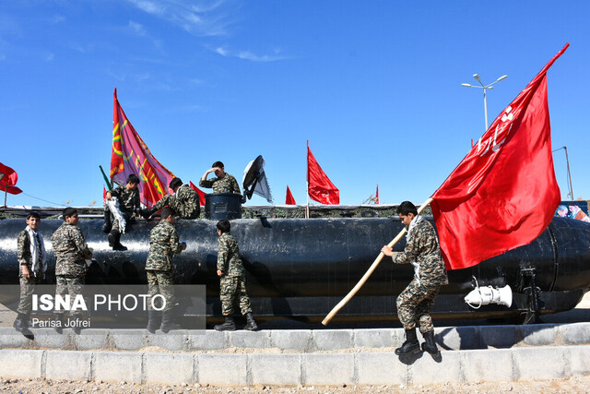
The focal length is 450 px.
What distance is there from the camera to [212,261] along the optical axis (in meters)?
7.03

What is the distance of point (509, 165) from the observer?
638cm

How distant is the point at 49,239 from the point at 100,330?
81.3 inches

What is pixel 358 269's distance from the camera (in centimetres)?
698

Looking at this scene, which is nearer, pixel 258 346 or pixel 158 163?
pixel 258 346

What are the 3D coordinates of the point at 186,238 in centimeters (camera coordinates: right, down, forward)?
(-176, 67, 726)

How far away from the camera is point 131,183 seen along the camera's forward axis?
7.86 m

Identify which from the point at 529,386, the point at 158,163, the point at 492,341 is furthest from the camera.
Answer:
the point at 158,163

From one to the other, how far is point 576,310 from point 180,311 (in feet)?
30.2

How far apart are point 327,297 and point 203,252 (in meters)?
2.09

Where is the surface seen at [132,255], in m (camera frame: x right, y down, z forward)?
(-2.58, 0.92, 7.09)

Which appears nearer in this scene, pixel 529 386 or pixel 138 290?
pixel 529 386

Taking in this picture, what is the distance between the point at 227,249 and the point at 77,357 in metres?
2.31

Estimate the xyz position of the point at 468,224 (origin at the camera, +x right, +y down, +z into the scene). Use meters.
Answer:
(2.44, 0.39, 6.28)

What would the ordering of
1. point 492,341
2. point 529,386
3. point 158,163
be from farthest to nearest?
point 158,163 → point 492,341 → point 529,386

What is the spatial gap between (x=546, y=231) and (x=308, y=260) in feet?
13.3

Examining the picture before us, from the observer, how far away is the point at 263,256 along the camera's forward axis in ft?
23.1

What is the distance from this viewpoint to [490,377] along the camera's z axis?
5.39 m

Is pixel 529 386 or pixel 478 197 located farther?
pixel 478 197

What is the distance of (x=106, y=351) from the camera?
612cm

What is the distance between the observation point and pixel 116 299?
7129 millimetres

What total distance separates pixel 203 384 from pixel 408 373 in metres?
2.47

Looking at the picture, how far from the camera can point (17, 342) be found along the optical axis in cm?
635
